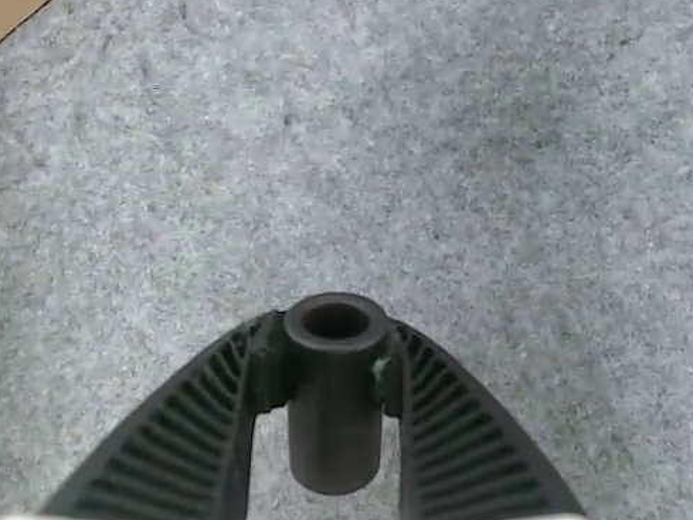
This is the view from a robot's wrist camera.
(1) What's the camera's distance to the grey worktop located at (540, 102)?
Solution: 0.264 meters
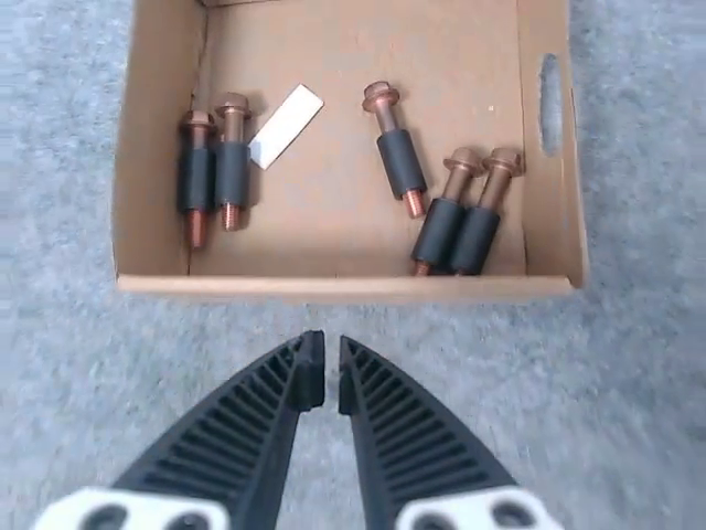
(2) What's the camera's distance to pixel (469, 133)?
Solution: 0.273 meters
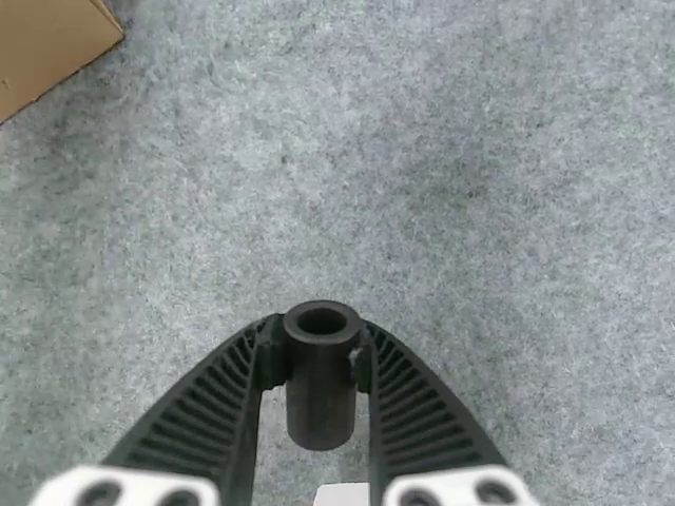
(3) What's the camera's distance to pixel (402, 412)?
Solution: 0.096 meters
